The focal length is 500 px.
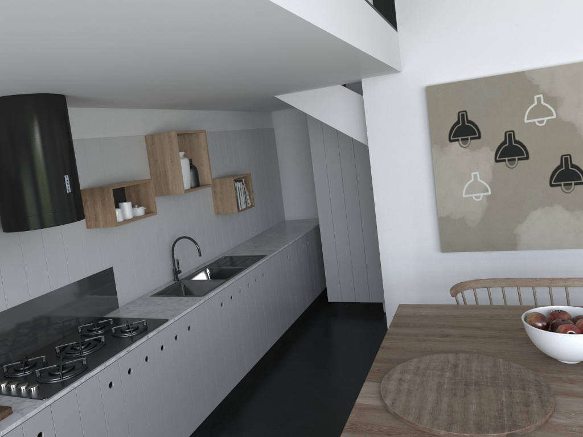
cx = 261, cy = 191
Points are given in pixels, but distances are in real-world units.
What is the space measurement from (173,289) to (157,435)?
1.22m

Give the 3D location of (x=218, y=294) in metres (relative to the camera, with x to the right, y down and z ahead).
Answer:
(-0.32, 0.75, 3.66)

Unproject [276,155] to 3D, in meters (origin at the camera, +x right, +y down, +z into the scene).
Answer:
(0.18, -0.46, 6.40)

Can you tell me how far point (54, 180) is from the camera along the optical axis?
8.44 feet

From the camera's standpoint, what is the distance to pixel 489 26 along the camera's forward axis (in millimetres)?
3439

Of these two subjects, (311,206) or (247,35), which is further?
(311,206)

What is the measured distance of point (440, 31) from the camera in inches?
140

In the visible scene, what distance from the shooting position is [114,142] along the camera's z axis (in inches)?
142

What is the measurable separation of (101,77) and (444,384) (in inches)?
76.2

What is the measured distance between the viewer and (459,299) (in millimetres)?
3758

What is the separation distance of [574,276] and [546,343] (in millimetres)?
1829

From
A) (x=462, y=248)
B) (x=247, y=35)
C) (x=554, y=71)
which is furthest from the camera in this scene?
(x=462, y=248)

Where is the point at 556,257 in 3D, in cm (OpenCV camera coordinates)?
(203, 45, 347)

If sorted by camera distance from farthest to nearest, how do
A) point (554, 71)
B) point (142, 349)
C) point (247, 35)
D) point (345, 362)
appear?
point (345, 362) > point (554, 71) > point (142, 349) > point (247, 35)

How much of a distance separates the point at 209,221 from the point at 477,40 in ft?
8.86

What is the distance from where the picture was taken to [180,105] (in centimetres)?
408

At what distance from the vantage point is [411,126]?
3731 millimetres

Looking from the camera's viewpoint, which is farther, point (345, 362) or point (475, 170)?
point (345, 362)

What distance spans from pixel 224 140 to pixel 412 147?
2060mm

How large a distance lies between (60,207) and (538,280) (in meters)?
2.65

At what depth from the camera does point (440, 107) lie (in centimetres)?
358

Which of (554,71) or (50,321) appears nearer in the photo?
(50,321)

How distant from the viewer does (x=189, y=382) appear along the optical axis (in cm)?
325
